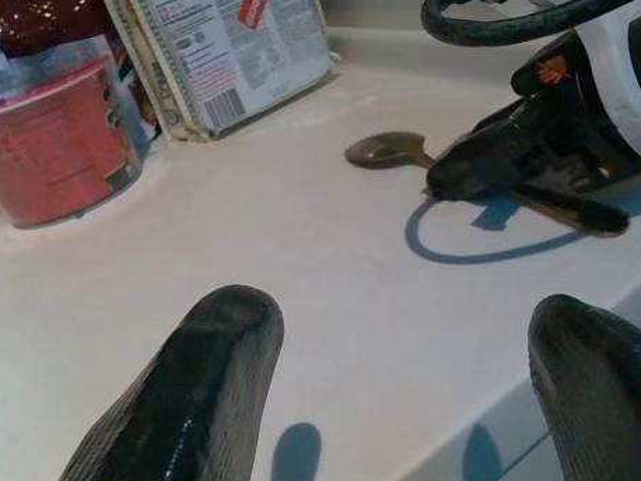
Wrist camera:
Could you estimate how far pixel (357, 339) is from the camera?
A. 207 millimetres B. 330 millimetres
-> A. 207 millimetres
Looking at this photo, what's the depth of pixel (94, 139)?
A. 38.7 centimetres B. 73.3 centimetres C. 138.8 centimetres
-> A. 38.7 centimetres
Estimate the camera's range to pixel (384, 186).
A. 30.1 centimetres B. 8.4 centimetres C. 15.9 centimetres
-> A. 30.1 centimetres
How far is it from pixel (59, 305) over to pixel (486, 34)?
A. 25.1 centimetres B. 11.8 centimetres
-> A. 25.1 centimetres
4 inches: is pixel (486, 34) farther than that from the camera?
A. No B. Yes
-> B. Yes
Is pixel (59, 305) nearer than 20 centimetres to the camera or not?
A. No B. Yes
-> A. No
